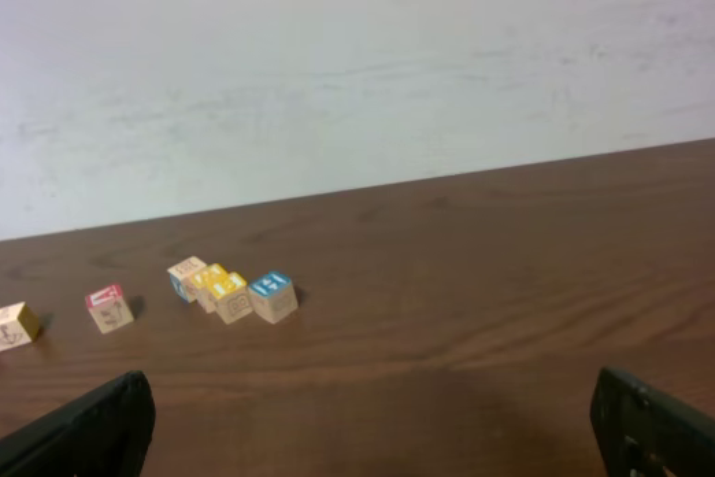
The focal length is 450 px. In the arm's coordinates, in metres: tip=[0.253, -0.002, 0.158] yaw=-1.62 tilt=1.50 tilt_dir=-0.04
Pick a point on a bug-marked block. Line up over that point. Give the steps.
Bug-marked block: pixel (13, 326)
Where the gripper would land: below the image
Offset right in the image ≈ -0.347 m
Offset up in the image ≈ 0.248 m
Image right, in the arm's axes = (cos(yaw), sin(yaw)) = (cos(-1.62), sin(-1.62)) = (-0.049, -0.999)
Image up, in the arm's axes = (-sin(yaw), cos(yaw)) = (0.999, -0.049)
Move = offset right * image right + offset up * image up = -0.347 * (-0.049, -0.999) + 0.248 * (0.999, -0.049) = (0.265, 0.335) m
Goal = tip + move = (0.253, -0.002) + (0.265, 0.335) = (0.518, 0.333) m
Length of the move = sqrt(0.265^2 + 0.335^2) = 0.427 m
Already lined up (within 0.02 m)? 0.427 >= 0.02, so no
